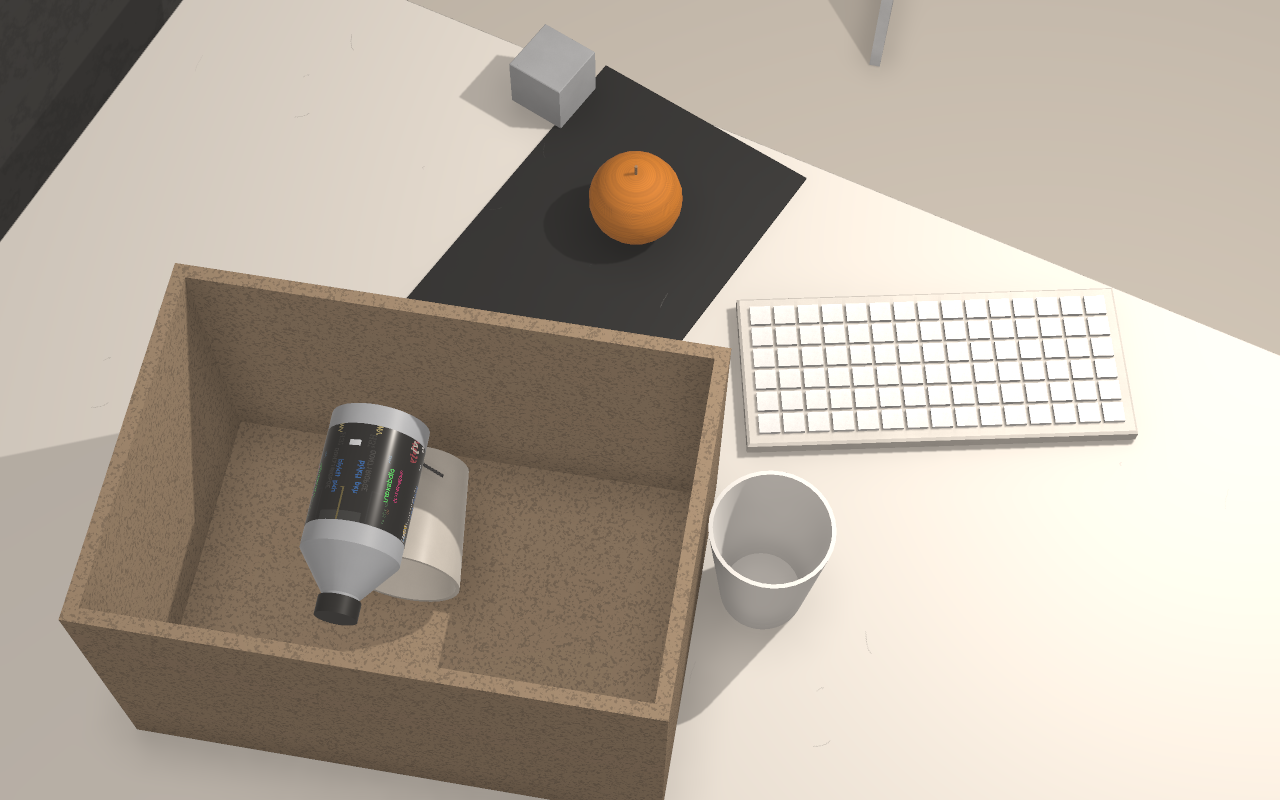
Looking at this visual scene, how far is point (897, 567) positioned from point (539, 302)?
354 mm

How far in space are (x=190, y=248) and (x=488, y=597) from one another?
394mm

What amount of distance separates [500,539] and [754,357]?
245 millimetres

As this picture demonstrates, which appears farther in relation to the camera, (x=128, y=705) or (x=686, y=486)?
(x=686, y=486)

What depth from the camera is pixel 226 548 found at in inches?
57.12

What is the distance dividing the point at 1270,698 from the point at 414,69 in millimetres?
856

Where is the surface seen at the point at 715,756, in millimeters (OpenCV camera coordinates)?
(54, 254, 1385)

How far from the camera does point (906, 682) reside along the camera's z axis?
1.411 metres

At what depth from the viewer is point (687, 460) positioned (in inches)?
56.14

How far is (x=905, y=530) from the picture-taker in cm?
146.6

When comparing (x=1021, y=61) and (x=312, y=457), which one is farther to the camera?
(x=1021, y=61)

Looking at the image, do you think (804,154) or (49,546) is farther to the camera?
(804,154)

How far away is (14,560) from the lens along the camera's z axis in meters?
1.448

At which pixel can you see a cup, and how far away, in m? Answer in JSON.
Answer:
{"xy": [769, 545], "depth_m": 1.442}

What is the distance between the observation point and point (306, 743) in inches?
53.02

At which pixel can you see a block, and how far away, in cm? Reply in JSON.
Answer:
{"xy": [552, 76], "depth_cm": 159.1}

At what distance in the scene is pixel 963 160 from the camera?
8.203ft

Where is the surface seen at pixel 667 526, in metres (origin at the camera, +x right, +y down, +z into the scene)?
(0.021, 0.095, 1.463)

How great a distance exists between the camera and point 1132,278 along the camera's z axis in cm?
242.2
